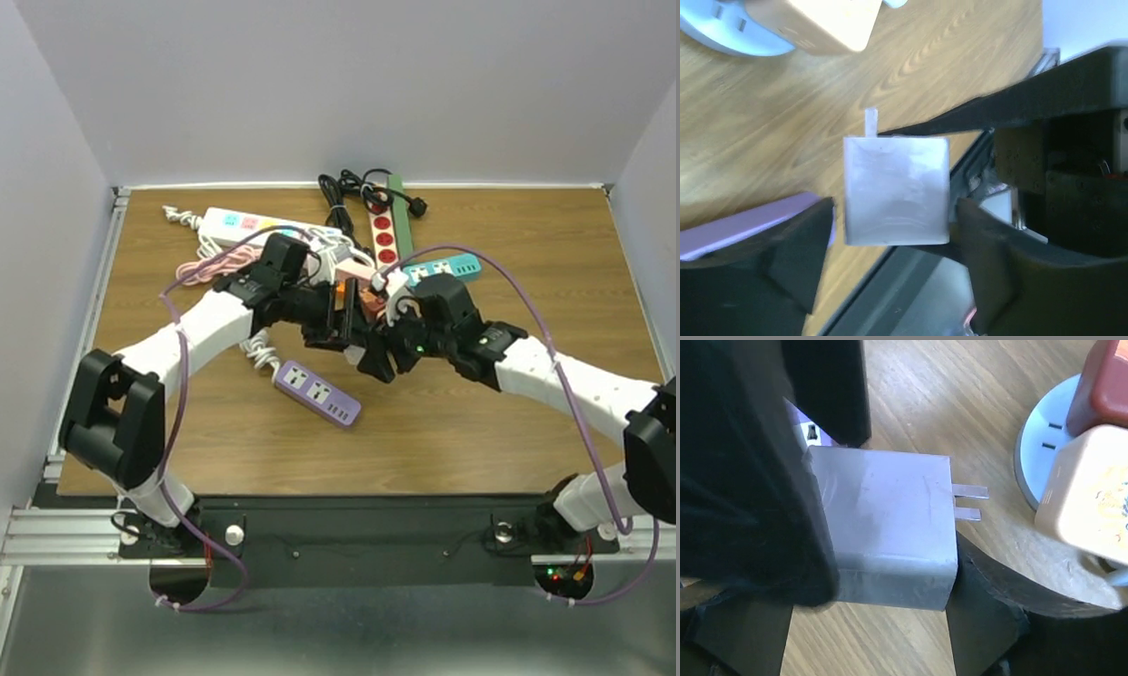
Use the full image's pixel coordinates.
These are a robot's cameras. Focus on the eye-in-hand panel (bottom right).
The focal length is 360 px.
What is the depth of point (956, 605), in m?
0.111
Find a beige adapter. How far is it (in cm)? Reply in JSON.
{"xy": [1116, 514], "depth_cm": 15.5}
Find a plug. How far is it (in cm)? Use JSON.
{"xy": [885, 523], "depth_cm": 11.4}
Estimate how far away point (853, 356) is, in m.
0.128
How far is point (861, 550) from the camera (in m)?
0.107
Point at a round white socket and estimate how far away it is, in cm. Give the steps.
Location: (1044, 450)
Edge pixels: (1020, 487), (1074, 376)
Size in pixels = sqrt((1074 - 1020)^2 + (487 - 376)^2) = 123 px
Real size ≈ 7.6 cm
Distance = focal length * real size / size in pixels = 360 * 7.6 / 123 = 22.2 cm
